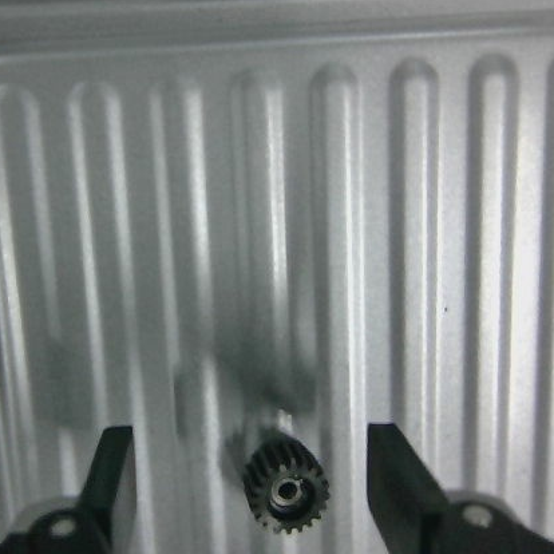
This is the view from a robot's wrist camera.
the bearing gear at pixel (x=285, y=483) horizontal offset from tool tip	Right: 1.0 cm.
